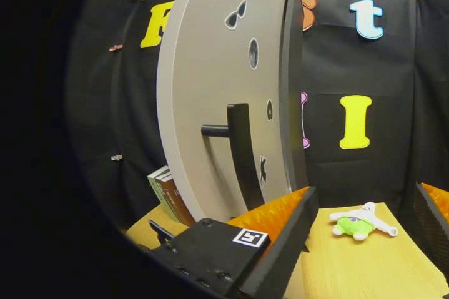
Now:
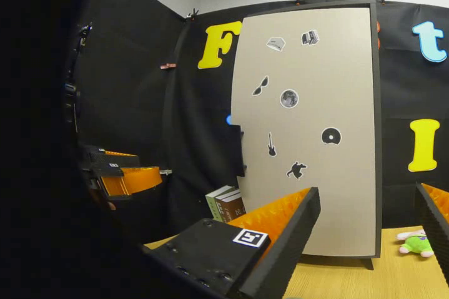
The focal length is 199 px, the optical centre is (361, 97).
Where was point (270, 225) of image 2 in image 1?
on the gripper
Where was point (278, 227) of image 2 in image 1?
on the gripper
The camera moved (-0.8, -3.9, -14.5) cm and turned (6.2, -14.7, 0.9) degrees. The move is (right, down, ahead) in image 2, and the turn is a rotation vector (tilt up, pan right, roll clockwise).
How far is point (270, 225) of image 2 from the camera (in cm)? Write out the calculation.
Match in image 1: it moves with the camera, so can't triangulate
Depth ~ 8.2 cm
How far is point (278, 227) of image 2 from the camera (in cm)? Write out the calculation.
Match in image 1: it moves with the camera, so can't triangulate
Depth ~ 8.2 cm
